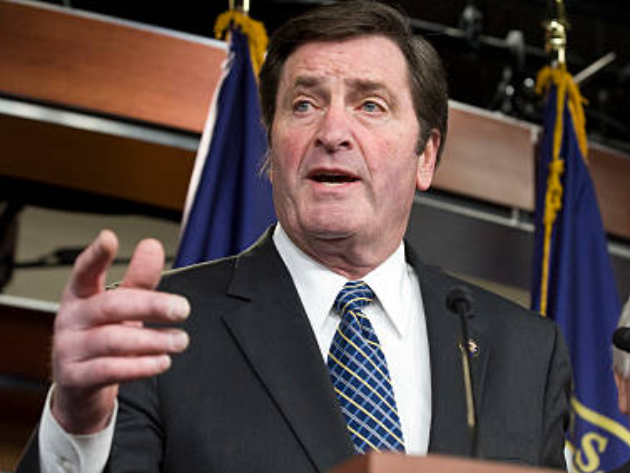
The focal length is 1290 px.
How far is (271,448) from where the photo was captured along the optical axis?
1.62 meters

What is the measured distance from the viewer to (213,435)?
163cm

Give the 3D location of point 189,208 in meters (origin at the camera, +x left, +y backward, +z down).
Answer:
(0.35, -3.57, -0.08)

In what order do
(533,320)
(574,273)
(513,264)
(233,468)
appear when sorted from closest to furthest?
(233,468) → (533,320) → (574,273) → (513,264)

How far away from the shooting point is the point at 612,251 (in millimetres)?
5168

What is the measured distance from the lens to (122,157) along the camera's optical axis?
4455 mm

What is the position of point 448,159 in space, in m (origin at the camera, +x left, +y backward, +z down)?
(-0.49, -4.75, -0.28)

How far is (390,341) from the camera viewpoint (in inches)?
73.5

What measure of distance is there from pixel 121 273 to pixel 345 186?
4121mm

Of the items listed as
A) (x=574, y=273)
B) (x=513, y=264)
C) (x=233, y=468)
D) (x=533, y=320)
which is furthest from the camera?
(x=513, y=264)

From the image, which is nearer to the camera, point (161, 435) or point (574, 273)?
point (161, 435)

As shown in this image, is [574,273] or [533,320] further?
[574,273]

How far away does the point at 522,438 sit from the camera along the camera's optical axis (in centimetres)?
177

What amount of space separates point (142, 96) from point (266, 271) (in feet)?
8.31

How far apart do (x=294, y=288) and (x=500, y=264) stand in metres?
3.23

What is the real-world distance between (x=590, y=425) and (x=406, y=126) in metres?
1.92

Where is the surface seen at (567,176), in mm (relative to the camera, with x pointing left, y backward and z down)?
(-814, -4156, -194)

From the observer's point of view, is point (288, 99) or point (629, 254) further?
point (629, 254)

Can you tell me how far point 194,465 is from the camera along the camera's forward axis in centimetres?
162

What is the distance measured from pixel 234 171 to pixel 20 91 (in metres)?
0.99

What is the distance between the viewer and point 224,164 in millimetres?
3649

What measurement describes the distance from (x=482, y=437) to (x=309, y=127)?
559 mm

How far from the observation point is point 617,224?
515 centimetres
